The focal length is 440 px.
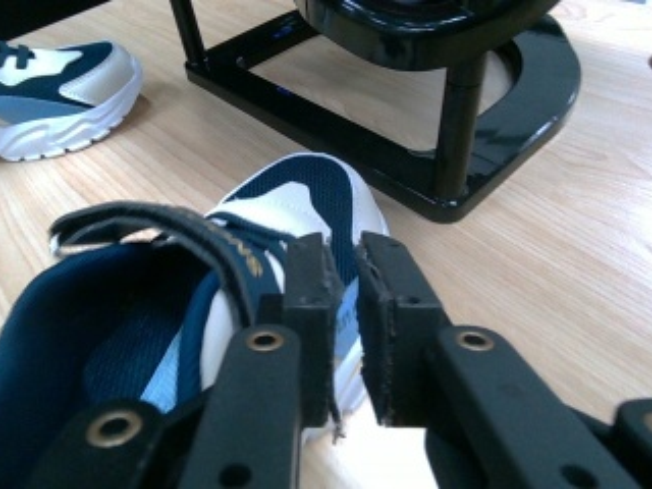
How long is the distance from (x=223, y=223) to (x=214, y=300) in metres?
0.07

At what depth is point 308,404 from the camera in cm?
8.0

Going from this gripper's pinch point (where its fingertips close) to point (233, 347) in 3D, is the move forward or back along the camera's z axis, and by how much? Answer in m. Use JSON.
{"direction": "back", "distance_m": 0.045}

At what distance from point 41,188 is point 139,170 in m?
0.07

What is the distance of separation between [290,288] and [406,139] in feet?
0.75

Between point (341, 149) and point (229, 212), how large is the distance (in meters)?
0.12

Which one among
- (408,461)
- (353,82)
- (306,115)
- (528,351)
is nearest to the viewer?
(408,461)

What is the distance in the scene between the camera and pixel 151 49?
16.37 inches

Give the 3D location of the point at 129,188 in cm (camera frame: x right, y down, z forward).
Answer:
(-12.7, -3.6, 28.0)

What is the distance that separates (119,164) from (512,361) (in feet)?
0.97

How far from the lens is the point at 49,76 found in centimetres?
29.1

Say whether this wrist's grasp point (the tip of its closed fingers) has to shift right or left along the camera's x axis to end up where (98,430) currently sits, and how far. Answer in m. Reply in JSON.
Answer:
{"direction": "left", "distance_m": 0.032}

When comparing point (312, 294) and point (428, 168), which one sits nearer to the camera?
point (312, 294)

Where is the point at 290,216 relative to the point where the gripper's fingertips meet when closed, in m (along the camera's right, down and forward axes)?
(-0.018, -0.017, 0.063)

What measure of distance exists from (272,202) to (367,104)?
169mm

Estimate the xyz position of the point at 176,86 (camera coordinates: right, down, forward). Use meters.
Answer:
(-0.126, -0.132, 0.364)

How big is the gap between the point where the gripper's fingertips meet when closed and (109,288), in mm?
74

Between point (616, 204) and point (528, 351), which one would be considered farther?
point (616, 204)

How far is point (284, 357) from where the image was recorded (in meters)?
0.07

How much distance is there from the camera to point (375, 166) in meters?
0.26

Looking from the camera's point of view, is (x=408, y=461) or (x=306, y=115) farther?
(x=306, y=115)

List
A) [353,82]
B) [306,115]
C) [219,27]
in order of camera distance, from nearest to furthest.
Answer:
1. [306,115]
2. [353,82]
3. [219,27]

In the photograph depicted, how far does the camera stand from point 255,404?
57 millimetres

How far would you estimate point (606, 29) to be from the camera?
361mm

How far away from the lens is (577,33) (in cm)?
36.1

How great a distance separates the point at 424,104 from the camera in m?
0.31

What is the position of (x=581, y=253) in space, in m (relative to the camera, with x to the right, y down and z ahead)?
(0.123, 0.004, 0.219)
